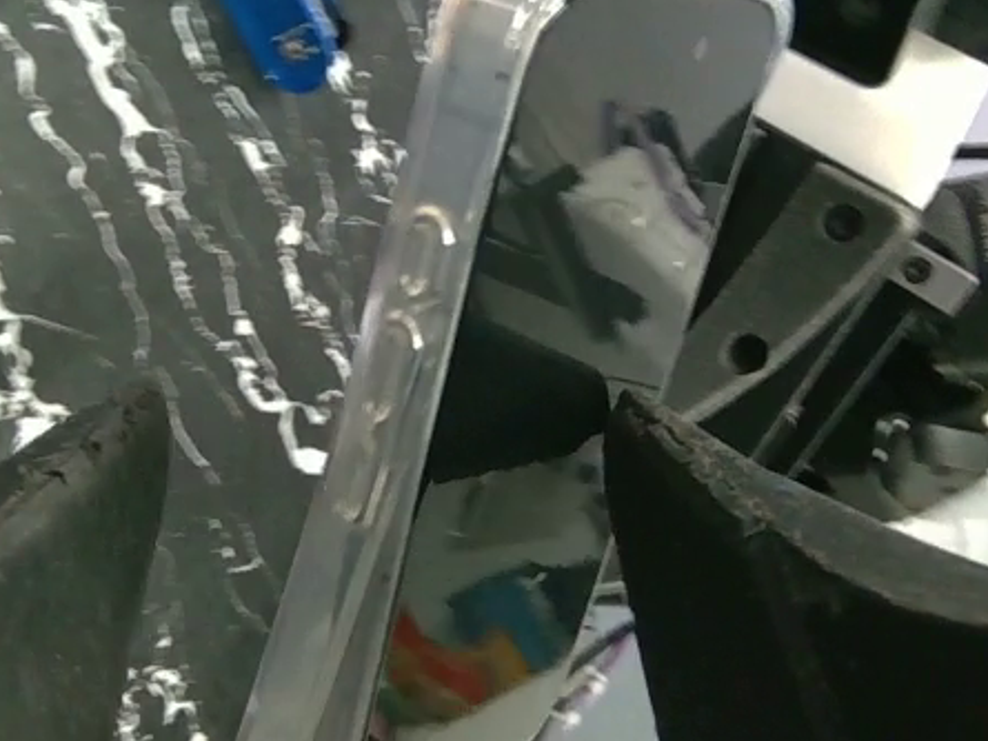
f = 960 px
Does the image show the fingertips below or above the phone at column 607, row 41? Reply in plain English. The fingertips appear below the phone at column 607, row 41 in the image.
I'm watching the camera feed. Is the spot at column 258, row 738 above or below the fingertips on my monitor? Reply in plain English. In the photo, the spot at column 258, row 738 is below the fingertips.
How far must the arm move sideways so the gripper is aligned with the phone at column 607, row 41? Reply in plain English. For the fingers to line up with the phone at column 607, row 41, the hand should shift 2.5 cm right.
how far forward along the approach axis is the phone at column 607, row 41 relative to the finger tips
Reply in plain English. The axial distance from the jaws to the phone at column 607, row 41 is 0.7 cm.
